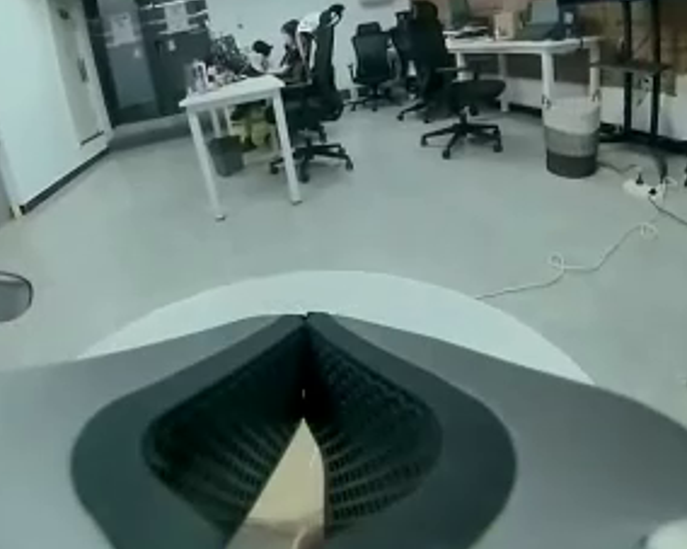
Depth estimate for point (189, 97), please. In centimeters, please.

181.8 cm.

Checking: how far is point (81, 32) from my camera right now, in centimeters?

334.4 cm.

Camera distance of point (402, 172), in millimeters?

2348 mm.

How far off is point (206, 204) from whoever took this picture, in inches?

93.0 in.

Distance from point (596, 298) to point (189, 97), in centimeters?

216.6 cm.

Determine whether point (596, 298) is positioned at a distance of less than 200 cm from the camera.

Yes.

